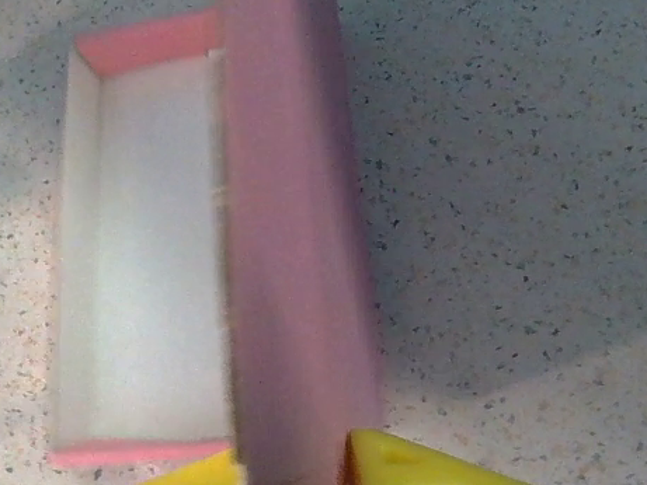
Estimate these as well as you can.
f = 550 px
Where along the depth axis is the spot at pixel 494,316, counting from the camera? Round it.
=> 23 cm.
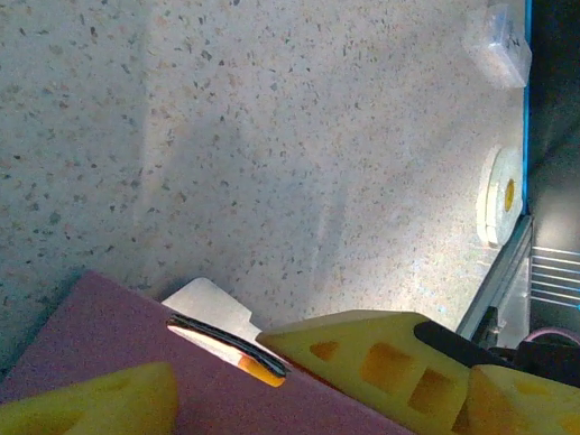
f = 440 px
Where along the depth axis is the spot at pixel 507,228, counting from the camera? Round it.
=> 54 cm.
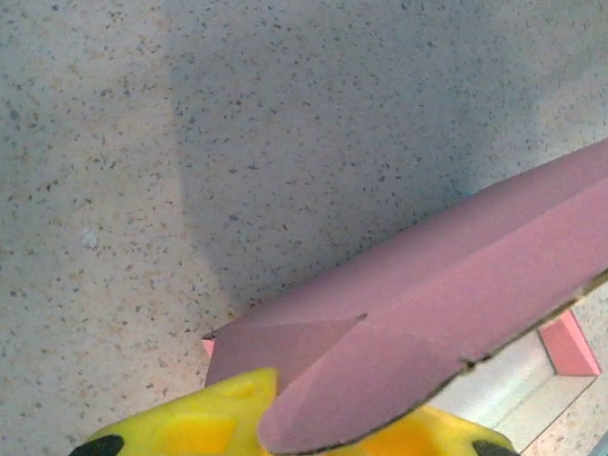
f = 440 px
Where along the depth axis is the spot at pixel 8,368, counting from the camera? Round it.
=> 19 cm.
